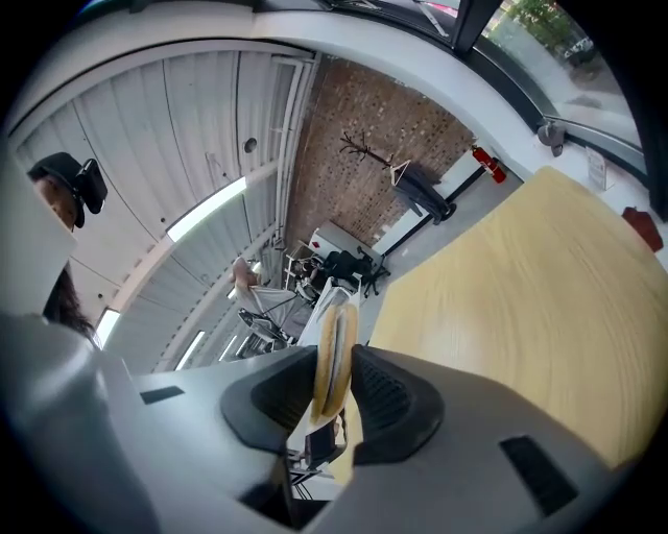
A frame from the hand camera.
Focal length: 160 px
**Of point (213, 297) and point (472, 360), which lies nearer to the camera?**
point (472, 360)

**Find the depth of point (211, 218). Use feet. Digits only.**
6.8

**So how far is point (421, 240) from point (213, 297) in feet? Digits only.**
14.0

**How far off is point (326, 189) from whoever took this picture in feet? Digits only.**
9.2

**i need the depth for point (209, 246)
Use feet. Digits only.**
7.7

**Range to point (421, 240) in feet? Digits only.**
7.3

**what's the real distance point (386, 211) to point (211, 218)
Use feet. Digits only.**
9.5

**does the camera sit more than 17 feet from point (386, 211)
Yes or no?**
no

